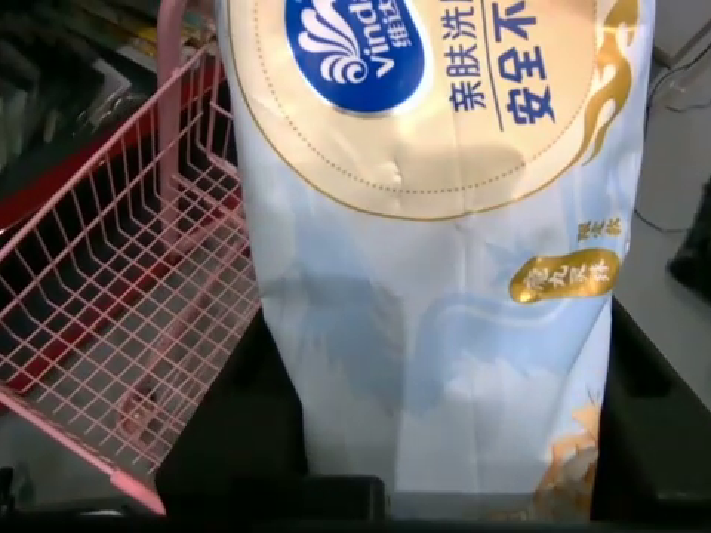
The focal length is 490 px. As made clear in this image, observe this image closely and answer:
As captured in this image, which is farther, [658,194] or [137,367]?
[658,194]

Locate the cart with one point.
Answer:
[83,296]

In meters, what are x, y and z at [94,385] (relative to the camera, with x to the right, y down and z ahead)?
(-0.598, 0.275, 1.160)

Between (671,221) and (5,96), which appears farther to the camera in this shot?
(671,221)

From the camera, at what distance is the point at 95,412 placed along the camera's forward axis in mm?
1136

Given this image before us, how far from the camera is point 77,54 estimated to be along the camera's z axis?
2.771 feet

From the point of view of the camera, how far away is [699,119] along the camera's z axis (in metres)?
1.870

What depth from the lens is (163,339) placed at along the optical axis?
120.3cm

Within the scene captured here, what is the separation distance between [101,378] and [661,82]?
2230 millimetres

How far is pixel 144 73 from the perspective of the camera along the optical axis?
0.879m

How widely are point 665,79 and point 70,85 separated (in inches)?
83.34

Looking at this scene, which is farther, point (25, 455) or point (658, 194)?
point (658, 194)

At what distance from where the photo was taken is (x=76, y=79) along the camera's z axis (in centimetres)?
81.7

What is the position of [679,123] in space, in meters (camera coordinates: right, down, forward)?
(1.282, -0.567, 1.837)

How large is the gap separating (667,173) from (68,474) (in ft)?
6.724

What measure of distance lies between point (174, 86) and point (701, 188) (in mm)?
1892

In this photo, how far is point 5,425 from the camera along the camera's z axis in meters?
1.088

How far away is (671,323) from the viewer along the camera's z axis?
4.897 feet
